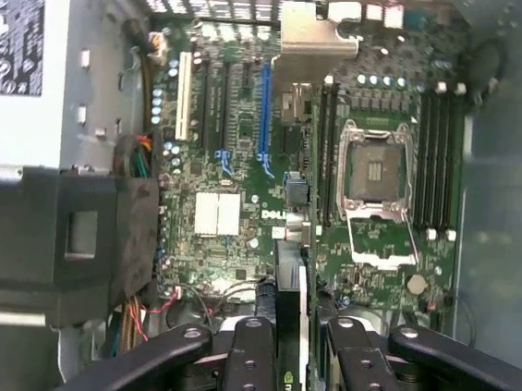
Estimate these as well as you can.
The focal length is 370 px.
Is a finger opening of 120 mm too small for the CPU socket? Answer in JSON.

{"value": false}

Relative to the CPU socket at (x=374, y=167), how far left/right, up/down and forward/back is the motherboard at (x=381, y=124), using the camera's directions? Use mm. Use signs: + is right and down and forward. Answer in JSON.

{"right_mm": 7, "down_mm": -45, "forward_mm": 1}

